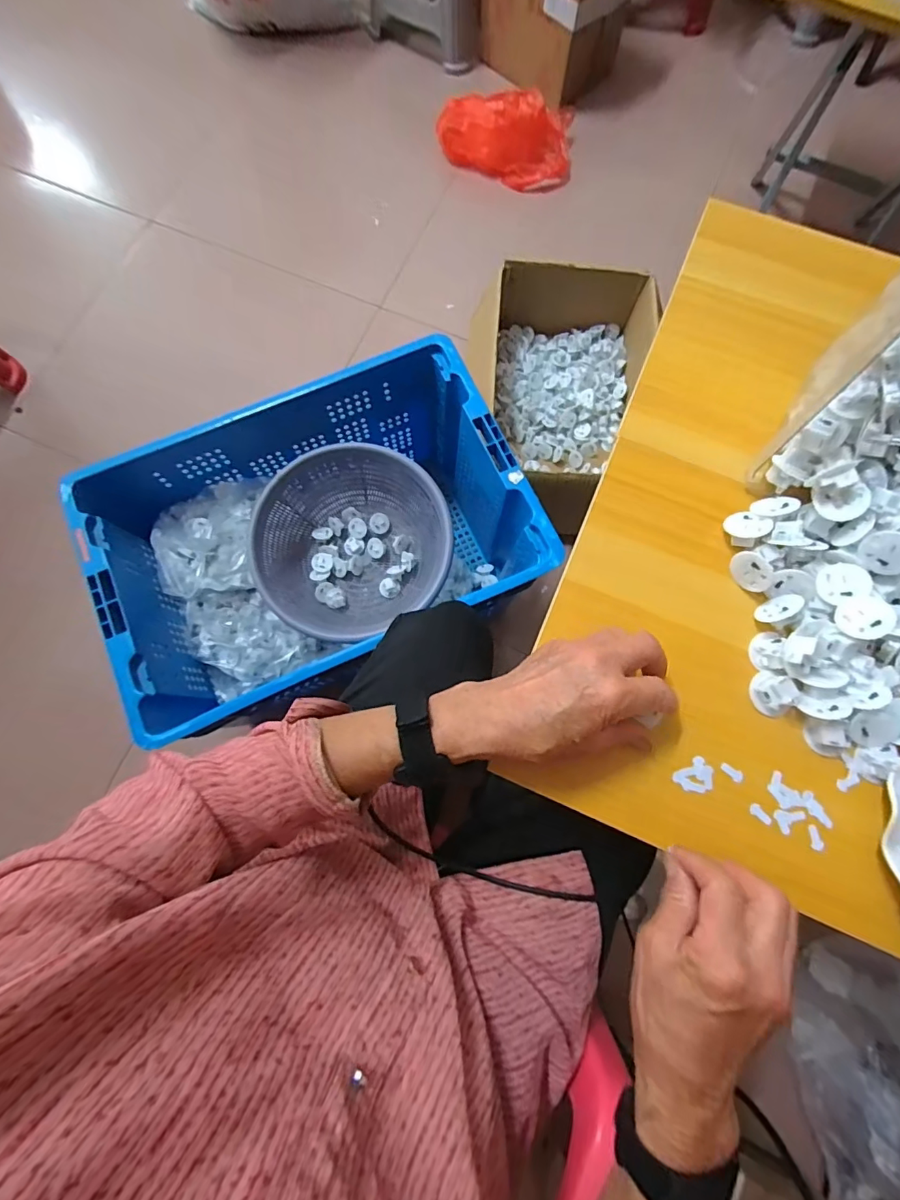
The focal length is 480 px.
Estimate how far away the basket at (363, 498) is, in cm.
76.3
